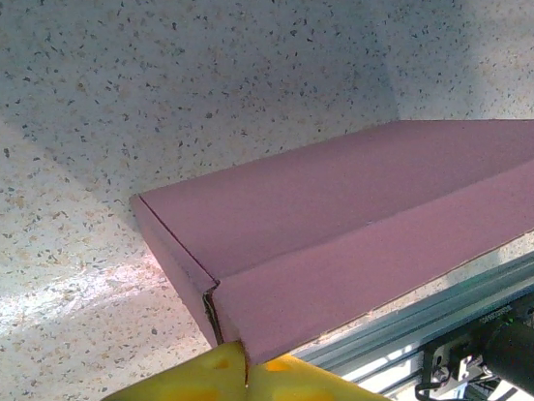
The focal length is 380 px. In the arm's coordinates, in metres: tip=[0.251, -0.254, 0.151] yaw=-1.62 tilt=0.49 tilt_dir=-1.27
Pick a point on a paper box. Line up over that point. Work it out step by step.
Paper box: pixel (367, 218)
Going straight down, the gripper lands at: (217, 327)
Gap right in the picture ≈ 0.057 m
Gap up in the picture ≈ 0.024 m
Picture right, in the arm's axes = (cos(yaw), sin(yaw)) = (cos(-1.62), sin(-1.62)) = (-0.049, -0.999)
Picture up, in the arm's axes = (-sin(yaw), cos(yaw)) = (0.999, -0.049)
Move = gap right * picture right + gap up * picture up = 0.057 * (-0.049, -0.999) + 0.024 * (0.999, -0.049) = (0.021, -0.058) m
New position = tip + move = (0.251, -0.254) + (0.021, -0.058) = (0.272, -0.312) m
Distance to move = sqrt(0.021^2 + (-0.058)^2) = 0.062 m
Lined up before moving (within 0.02 m)? 0.062 >= 0.02, so no
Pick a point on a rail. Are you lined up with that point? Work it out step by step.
Rail: pixel (434, 316)
Going straight down, the gripper lands at: (217, 327)
Gap right in the picture ≈ 0.277 m
Gap up in the picture ≈ -0.136 m, after correcting for the viewing angle (in raw pixels, the point is above the landing spot)
Picture right, in the arm's axes = (cos(yaw), sin(yaw)) = (cos(-1.62), sin(-1.62)) = (-0.049, -0.999)
Picture up, in the arm's axes = (-sin(yaw), cos(yaw)) = (0.999, -0.049)
Move = gap right * picture right + gap up * picture up = 0.277 * (-0.049, -0.999) + (-0.136) * (0.999, -0.049) = (-0.149, -0.270) m
New position = tip + move = (0.251, -0.254) + (-0.149, -0.270) = (0.102, -0.524) m
Distance to move = sqrt((-0.149)^2 + (-0.270)^2) = 0.308 m
Lined up (within 0.02 m)? 0.308 >= 0.02, so no
